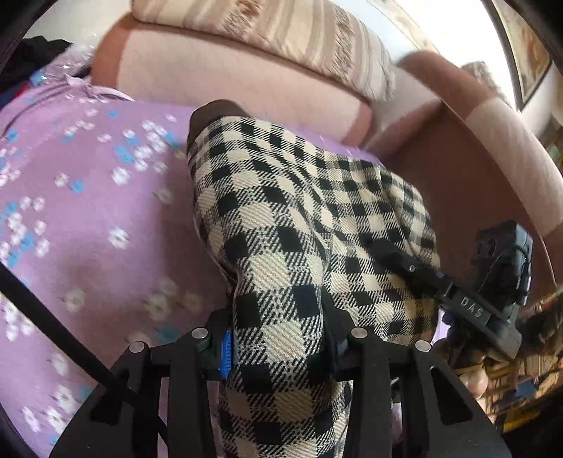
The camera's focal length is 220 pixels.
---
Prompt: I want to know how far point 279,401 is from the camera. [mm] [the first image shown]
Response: 73 mm

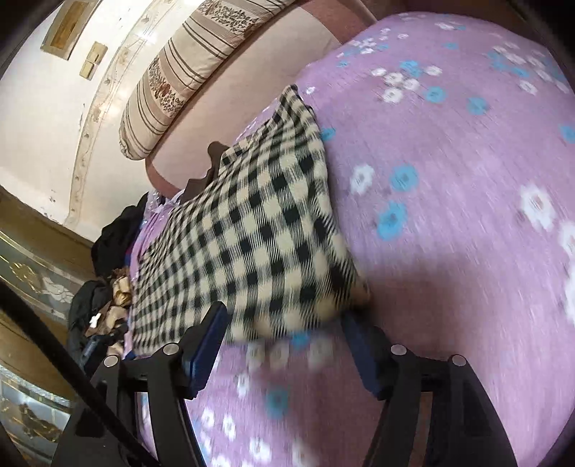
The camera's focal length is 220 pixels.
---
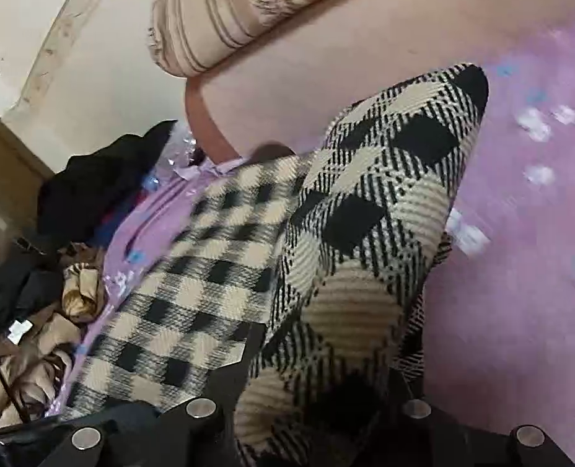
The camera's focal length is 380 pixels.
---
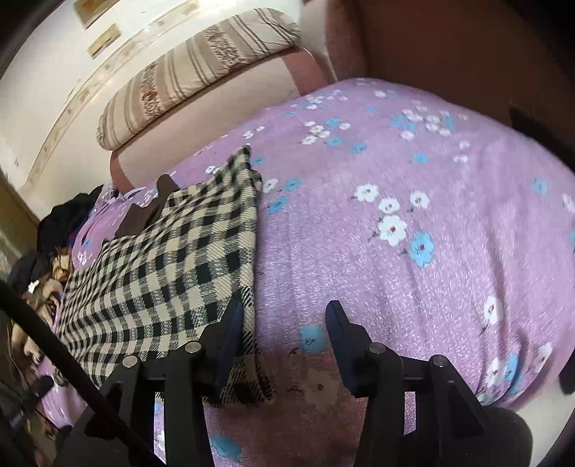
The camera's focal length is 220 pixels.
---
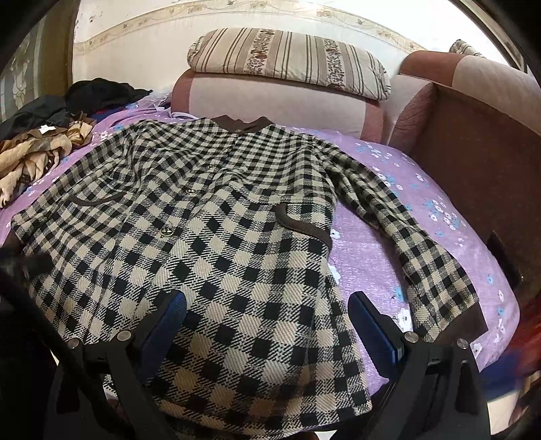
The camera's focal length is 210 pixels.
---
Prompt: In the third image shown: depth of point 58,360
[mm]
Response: 564 mm

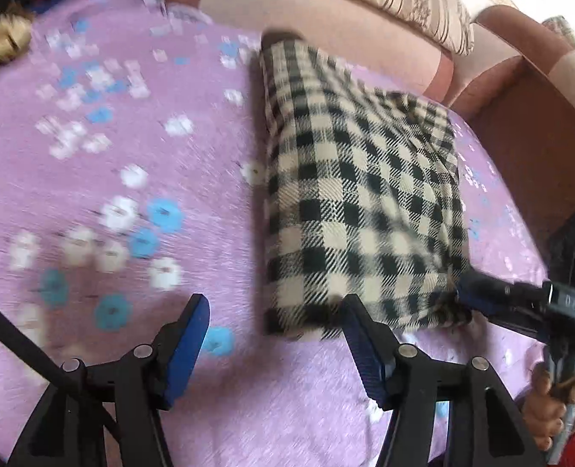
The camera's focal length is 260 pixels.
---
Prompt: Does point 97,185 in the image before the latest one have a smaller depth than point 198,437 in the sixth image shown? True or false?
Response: False

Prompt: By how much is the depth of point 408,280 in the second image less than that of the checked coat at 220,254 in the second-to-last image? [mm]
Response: 86 mm

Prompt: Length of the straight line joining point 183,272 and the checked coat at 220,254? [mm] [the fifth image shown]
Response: 40 mm

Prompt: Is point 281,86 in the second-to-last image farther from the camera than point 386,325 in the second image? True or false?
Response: True

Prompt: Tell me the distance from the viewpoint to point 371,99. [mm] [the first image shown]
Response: 508 mm

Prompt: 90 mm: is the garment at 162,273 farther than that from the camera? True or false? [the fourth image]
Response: True

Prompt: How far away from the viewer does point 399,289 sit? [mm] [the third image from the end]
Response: 124 mm

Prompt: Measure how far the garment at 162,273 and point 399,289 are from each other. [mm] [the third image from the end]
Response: 182 mm

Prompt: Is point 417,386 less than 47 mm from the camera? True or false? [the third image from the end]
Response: False

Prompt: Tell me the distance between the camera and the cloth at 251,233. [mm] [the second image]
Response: 178 mm

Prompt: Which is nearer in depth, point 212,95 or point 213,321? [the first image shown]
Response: Point 213,321

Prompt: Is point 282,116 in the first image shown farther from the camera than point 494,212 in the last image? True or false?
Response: True

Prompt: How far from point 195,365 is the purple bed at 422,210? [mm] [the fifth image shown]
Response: 451 mm

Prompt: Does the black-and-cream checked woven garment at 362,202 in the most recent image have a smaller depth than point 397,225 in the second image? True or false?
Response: False

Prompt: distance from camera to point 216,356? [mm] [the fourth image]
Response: 74 mm

